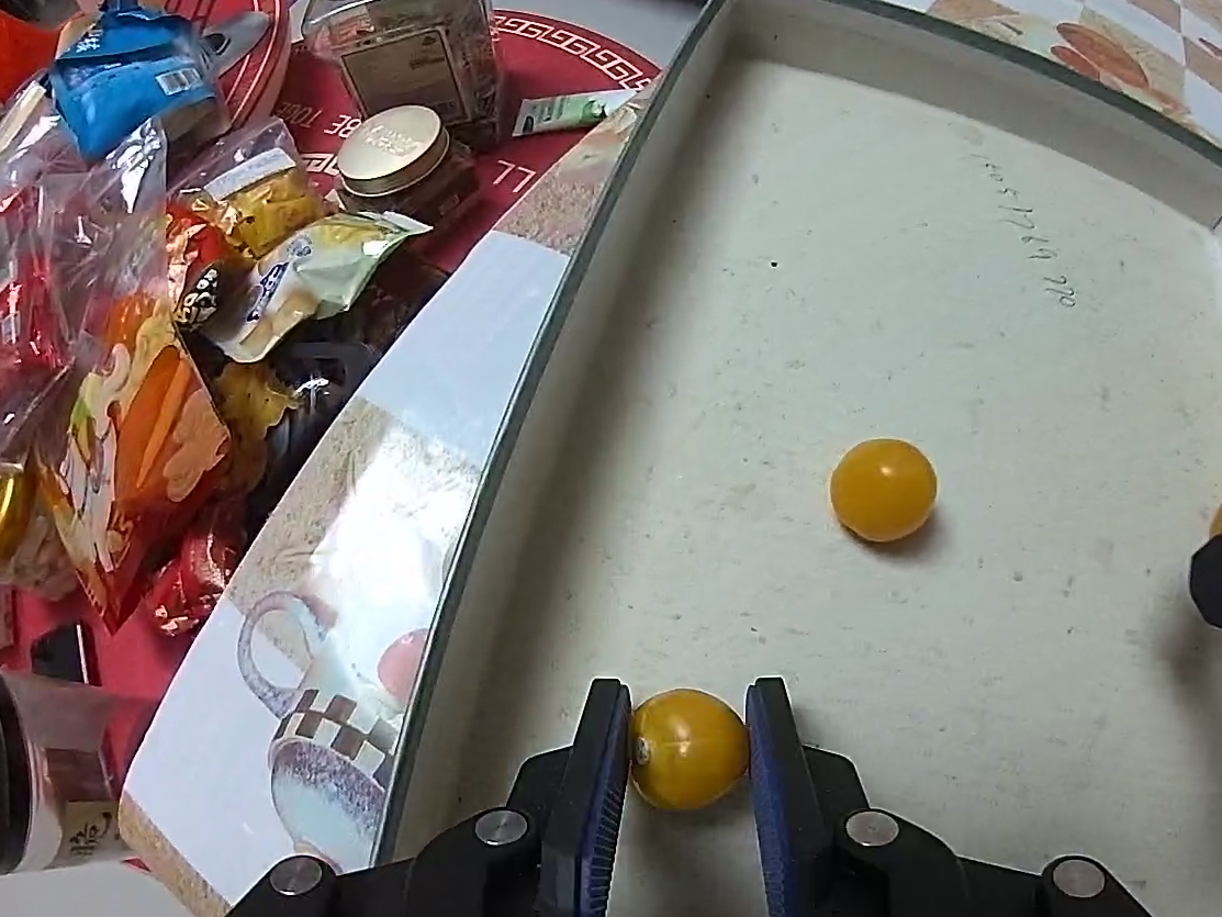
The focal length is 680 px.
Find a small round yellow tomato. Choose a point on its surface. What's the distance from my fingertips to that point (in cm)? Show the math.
Where the fingertips would meet: at (687, 699), depth ≈ 13.1 cm
Small round yellow tomato: at (886, 484), depth ≈ 13.1 cm
Forward = object depth - fingertip depth = 13.1 - 13.1 = 0.0 cm
Right of the fingertips ≈ 4.0 cm
Down from the fingertips ≈ -4.2 cm
Distance = √(forward² + right² + down²) = √(0.0² + 4.0² + (-4.2)²) = 5.8 cm
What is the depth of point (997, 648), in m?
0.139
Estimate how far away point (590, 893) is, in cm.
7.3
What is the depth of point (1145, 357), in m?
0.165
